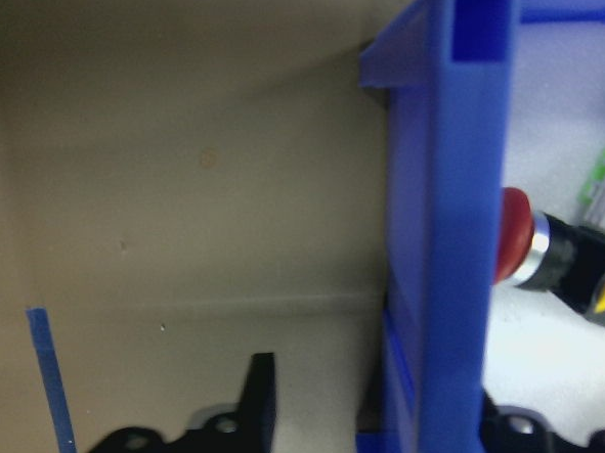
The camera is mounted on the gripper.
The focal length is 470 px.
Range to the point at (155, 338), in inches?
9.3in

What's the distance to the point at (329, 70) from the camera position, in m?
0.203m

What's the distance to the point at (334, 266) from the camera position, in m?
0.224m

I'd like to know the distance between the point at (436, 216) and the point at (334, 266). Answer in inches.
5.8in

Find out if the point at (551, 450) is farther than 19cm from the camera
No

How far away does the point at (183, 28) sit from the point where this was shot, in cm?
20.1cm

